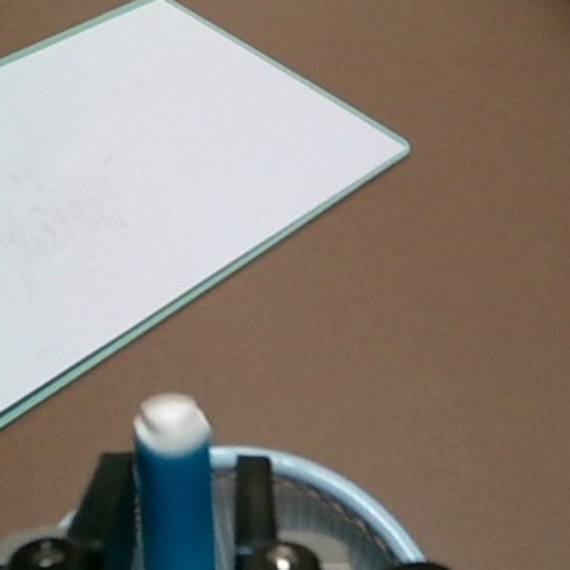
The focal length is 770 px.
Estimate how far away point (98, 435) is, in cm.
28.5
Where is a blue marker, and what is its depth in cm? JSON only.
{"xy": [182, 557], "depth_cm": 13.4}
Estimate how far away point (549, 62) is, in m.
0.46
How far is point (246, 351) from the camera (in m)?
0.31
